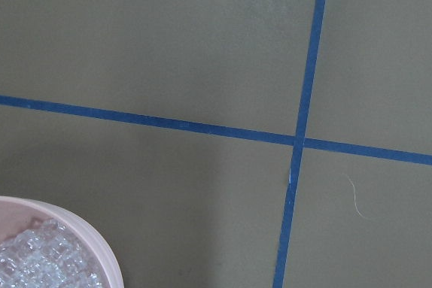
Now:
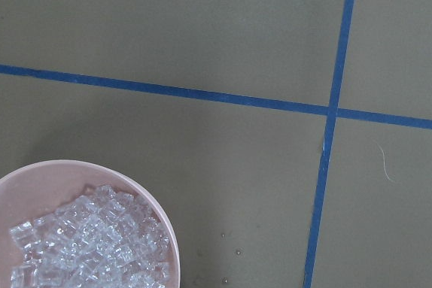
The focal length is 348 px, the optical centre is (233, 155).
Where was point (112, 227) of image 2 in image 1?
[56, 265]
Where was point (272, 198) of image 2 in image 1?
[234, 233]
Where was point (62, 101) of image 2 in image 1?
[14, 128]
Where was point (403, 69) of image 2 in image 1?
[374, 97]
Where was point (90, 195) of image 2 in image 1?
[37, 229]
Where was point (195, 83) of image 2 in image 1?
[153, 110]
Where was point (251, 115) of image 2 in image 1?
[213, 144]
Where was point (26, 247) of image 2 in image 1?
out of view
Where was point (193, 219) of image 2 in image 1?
[150, 256]
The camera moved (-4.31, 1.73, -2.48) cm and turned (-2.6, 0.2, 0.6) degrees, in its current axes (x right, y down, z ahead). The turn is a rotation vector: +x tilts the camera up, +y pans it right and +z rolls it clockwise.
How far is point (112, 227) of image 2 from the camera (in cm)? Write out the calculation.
In image 1: (56, 265)
Lens distortion: small
Corrected for the turn = (56, 265) rotated by (2.6, -0.2, -0.6) degrees = (58, 250)
Parallax in x = 58 − 112 = -54 px
Pixels from centre = 58 − 233 = -175 px
Depth = (focal length × move right − pixels from centre × move ahead) / parallax = (348 × (-4.31) − (-175) × (-2.48)) / (-54) = (-1499.88 − 434) / (-54) = -1933.88 / (-54) = 35.8 cm
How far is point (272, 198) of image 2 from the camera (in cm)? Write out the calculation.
In image 1: (234, 233)
Lens distortion: small
Corrected for the turn = (234, 233) rotated by (2.6, -0.2, -0.6) degrees = (234, 217)
Parallax in x = 234 − 272 = -38 px
Pixels from centre = 234 − 233 = 1 px
Depth = (focal length × move right − pixels from centre × move ahead) / parallax = (348 × (-4.31) − 1 × (-2.48)) / (-38) = (-1499.88 − (-2.48)) / (-38) = -1497.4 / (-38) = 39.4 cm
